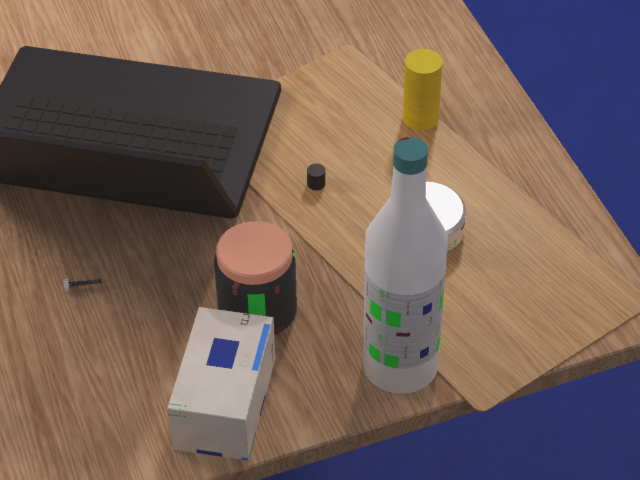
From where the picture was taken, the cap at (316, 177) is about 1.74 m away.
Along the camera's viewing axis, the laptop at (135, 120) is 1.82 m out.
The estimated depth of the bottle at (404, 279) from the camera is 1.44 m.
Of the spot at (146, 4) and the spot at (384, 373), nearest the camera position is the spot at (384, 373).
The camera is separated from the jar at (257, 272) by 1.55 m.
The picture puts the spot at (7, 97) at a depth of 1.85 m.
